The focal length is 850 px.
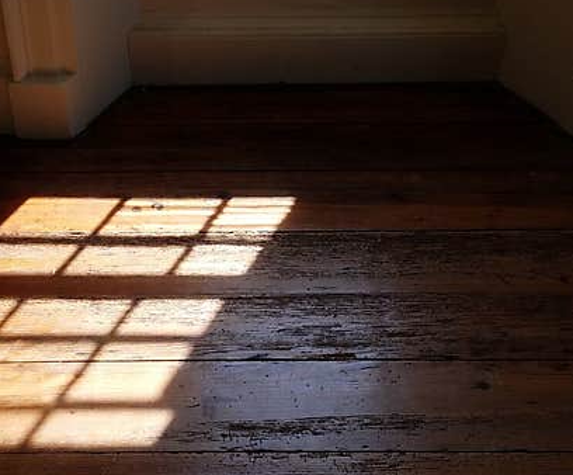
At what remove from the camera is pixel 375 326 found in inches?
69.2

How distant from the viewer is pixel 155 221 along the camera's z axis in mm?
1990

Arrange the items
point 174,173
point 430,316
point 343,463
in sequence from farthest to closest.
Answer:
point 174,173, point 430,316, point 343,463

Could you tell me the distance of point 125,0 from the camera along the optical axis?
2296 millimetres

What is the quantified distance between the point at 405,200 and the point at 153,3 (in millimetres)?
922

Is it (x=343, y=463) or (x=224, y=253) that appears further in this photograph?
(x=224, y=253)

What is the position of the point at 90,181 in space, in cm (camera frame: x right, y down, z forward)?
(-49, -14, 211)

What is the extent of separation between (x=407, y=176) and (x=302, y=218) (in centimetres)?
33

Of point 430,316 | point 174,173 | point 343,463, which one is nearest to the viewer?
point 343,463

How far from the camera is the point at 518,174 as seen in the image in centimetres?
219

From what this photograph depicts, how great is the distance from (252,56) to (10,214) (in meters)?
0.86

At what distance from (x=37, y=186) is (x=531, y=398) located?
1.23 meters

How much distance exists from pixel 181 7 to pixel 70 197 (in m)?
0.69

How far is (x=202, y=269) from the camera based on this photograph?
186 cm

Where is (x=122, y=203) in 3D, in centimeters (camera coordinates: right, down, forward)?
(-40, -8, 205)

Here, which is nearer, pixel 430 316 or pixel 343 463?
pixel 343 463

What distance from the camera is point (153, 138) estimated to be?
226 cm

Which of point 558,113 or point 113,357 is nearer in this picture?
point 113,357

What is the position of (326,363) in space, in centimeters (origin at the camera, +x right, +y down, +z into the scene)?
(7, 24, 167)

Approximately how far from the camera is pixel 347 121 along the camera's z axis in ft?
7.77

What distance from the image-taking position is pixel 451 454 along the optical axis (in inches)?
60.7

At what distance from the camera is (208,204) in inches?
80.7

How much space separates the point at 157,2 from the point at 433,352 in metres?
1.28
